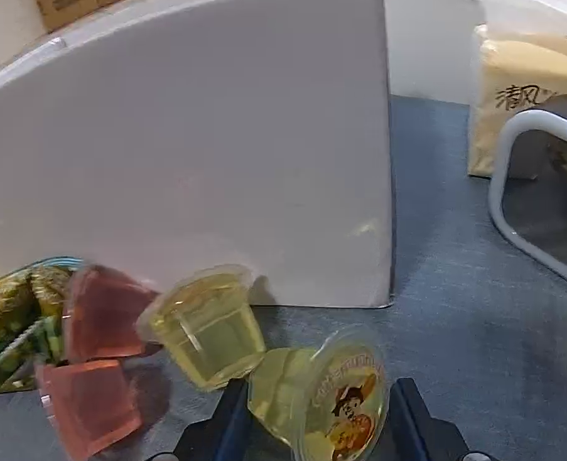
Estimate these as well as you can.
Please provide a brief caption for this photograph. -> Gripper at a yellow jelly cup
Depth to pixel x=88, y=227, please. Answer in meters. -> 0.143 m
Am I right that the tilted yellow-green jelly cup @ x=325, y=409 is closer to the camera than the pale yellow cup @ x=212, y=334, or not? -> yes
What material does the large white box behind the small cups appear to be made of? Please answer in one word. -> Cardboard
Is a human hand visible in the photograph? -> No, none is visible.
